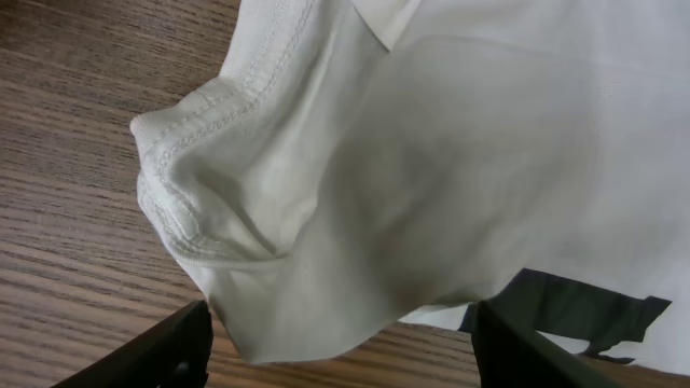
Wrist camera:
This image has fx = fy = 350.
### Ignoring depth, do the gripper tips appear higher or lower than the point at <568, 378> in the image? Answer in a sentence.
The gripper tips are higher in the image.

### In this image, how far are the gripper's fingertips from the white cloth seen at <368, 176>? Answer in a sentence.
From the fingertips, the distance to the white cloth seen at <368, 176> comes to 4.6 cm.

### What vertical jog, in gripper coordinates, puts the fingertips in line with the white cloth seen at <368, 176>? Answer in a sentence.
The TCP, moving up or down in the end effector's frame to center on the white cloth seen at <368, 176>, needs to go 2.6 cm up.

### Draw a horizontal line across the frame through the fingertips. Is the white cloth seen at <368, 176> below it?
No.

